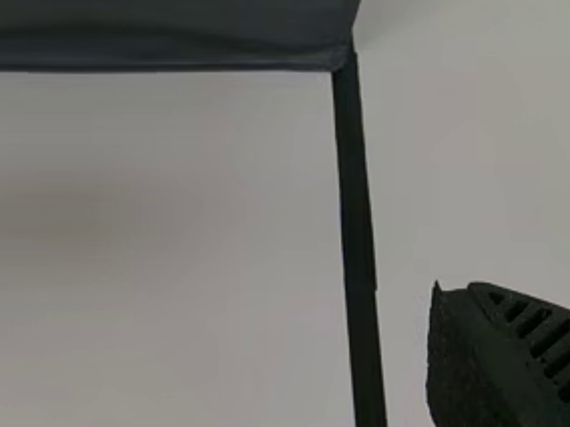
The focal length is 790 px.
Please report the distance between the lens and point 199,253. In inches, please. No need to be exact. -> 19 in.
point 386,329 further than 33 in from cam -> No.
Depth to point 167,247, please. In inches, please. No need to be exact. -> 19 in.
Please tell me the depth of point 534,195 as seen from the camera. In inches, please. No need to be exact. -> 21 in.
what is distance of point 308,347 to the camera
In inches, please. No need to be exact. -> 18 in.
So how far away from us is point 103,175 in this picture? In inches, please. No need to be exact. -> 19 in.
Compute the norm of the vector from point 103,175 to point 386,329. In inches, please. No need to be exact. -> 8 in.
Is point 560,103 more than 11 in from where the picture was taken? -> Yes.
